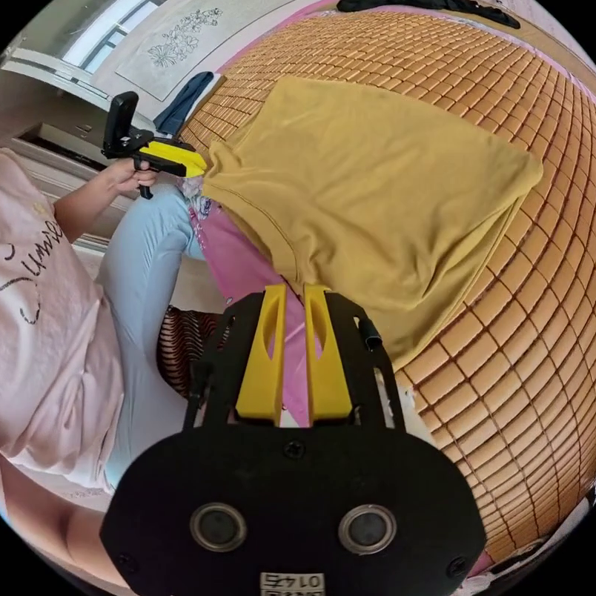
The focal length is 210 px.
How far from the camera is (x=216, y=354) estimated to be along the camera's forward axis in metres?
0.076

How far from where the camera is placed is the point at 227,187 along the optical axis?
276 mm

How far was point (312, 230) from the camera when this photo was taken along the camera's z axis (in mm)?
206

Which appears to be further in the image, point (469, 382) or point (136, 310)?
point (136, 310)

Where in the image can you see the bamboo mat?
[576, 308]

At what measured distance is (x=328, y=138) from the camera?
0.702ft

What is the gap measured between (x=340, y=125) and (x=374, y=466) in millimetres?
314

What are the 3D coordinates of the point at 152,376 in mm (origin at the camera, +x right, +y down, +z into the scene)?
(-233, 128, 274)

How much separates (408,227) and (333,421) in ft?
0.557

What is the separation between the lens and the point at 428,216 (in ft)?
0.512

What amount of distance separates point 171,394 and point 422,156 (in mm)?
467

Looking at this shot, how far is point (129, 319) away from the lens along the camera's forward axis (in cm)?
29.3

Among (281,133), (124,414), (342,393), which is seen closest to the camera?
(342,393)

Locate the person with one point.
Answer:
(20, 293)

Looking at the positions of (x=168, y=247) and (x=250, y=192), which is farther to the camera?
(x=168, y=247)

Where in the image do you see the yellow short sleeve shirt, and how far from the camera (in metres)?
(383, 182), 0.178 metres

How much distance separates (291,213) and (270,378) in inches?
7.66

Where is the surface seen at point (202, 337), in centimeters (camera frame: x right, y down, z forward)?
(-21.0, 8.8, 42.4)

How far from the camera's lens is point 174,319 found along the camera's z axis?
0.395 meters

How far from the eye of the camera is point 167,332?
36.7 centimetres
